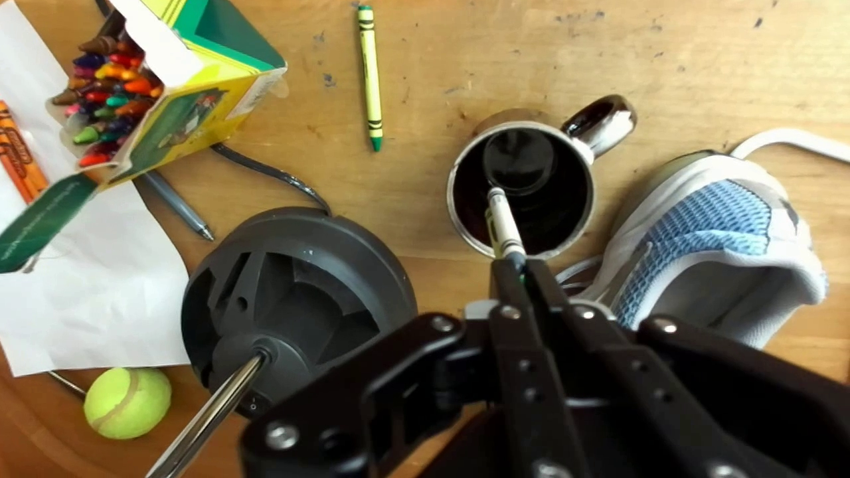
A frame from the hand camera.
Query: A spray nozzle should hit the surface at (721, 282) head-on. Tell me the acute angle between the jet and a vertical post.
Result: 33°.
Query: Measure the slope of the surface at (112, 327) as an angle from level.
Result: 19°.
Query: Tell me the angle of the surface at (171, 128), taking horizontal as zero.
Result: 88°.
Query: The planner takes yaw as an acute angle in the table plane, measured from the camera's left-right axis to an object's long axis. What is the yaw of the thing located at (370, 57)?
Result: 88°.
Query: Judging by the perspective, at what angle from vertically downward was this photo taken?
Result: 24°.
